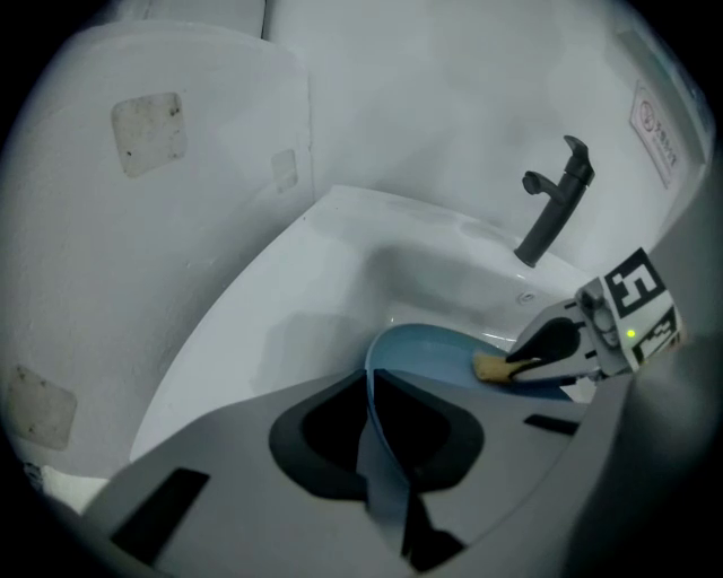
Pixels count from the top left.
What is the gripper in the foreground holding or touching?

The rim of a blue, rounded object

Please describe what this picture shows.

A wide-angle view from a gripper shows its dark-tipped jaws at the edge of a blue, rounded object in a white sink with a dark faucet, while a second gripper on the right holds a small yellowish item.

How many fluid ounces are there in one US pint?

16 US fluid ounces

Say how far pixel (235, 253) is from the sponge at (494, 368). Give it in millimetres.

Around 341 mm.

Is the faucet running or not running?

The faucet is not running.

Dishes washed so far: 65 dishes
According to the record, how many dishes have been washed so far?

A total of 65 dishes have been washed so far.

